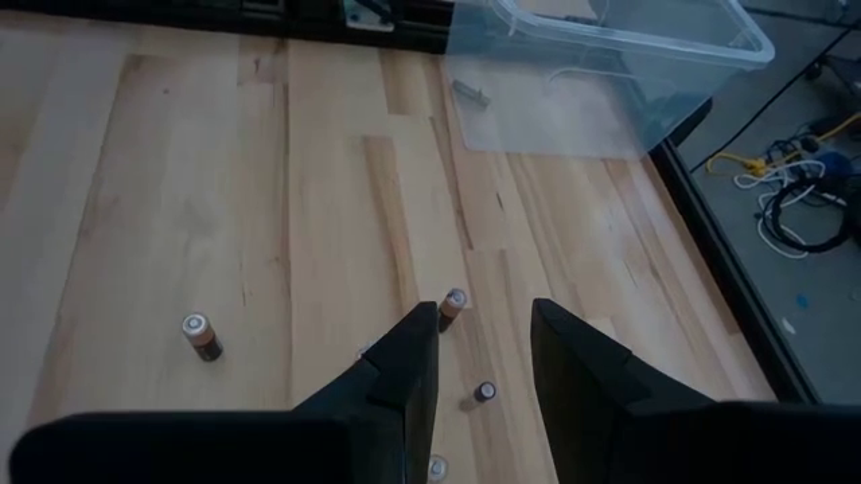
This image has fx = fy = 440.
**In a Ken Burns effect going from the copper-and-black battery at pixel (198,331) to the copper-topped battery at pixel (452,304), does the view drift right or left?**
right

**Sweeping your gaze from the left side of the picture, which of the copper-topped battery at pixel (452,304) or the copper-and-black battery at pixel (198,331) would you notice later?**
the copper-topped battery

